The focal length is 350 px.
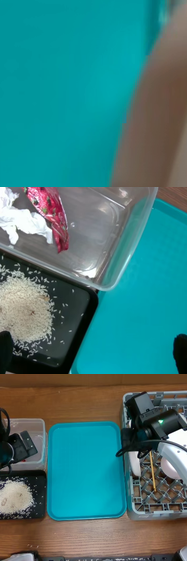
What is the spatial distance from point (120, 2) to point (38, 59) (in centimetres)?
8.2

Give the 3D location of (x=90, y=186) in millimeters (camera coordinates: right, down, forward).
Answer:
(-2, 79, 290)

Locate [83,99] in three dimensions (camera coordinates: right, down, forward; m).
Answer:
(-0.008, 0.005, 0.288)

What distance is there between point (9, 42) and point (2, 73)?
2.8cm

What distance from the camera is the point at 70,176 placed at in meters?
0.294

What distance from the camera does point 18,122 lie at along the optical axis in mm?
304

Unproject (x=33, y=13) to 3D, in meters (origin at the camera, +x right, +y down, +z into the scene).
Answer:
(-0.049, -0.067, 0.296)

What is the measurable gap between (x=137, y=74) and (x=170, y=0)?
6.2 cm

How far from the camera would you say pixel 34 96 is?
0.299 meters

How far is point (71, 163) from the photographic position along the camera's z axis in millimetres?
293

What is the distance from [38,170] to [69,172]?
28 millimetres

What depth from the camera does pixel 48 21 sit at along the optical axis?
0.293 meters

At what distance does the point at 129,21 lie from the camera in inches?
10.89

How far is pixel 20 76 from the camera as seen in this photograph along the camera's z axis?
0.988ft

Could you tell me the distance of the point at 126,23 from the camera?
277 mm

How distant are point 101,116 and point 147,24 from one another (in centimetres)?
8.2

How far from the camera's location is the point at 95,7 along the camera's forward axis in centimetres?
28.3

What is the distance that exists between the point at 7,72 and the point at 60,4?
0.074 meters
